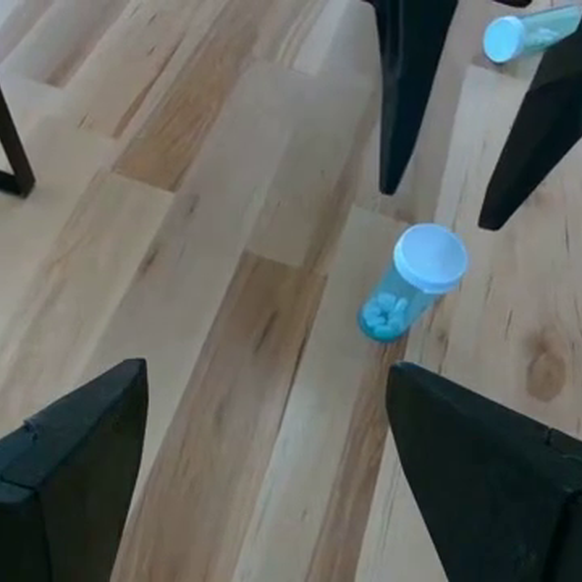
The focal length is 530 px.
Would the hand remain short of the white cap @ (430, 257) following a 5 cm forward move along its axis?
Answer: yep
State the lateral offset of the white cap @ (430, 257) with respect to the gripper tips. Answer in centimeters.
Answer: right by 6.3 cm
